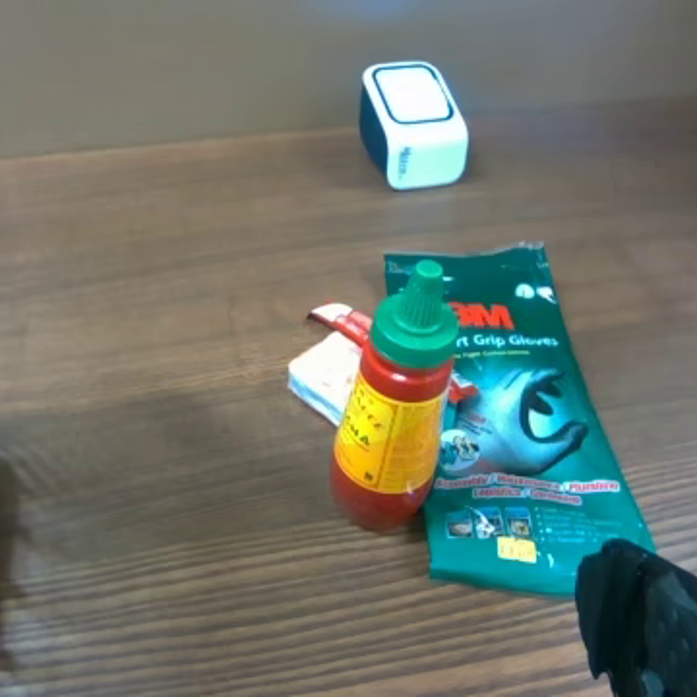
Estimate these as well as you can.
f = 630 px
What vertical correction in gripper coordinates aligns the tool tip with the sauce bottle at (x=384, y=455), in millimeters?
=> The gripper's vertical error to the sauce bottle at (x=384, y=455), expressed in its own frame, is 123mm down.
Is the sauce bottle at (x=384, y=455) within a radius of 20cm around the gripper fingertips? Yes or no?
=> no
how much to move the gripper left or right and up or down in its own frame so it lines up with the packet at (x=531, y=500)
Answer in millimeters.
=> The in-plane displacement from the gripper axis to the packet at (x=531, y=500) amounts to 143mm to the right and 176mm down.
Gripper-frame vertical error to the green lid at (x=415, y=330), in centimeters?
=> For the arm to point straight at the green lid at (x=415, y=330), its up/down shift in the tool frame is 4.6cm down.
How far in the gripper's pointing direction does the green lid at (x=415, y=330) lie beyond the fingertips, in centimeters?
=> Roughly 19.2cm.
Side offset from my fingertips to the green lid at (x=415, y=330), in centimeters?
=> From here, 5.5cm to the right.
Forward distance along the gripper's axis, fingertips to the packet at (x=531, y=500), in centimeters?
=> Looks like 23.1cm.
